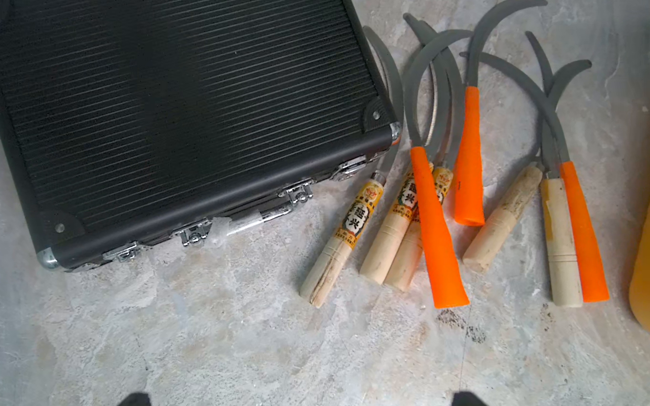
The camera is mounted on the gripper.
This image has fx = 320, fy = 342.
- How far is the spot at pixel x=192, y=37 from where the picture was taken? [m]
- 0.258 metres
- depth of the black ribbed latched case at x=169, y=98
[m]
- 0.246 metres
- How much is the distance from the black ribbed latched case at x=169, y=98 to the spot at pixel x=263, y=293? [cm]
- 17.6 centimetres
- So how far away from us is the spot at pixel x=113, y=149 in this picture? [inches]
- 9.0 inches
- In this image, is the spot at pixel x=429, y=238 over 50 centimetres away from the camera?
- no
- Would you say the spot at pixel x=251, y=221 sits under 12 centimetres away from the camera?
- no
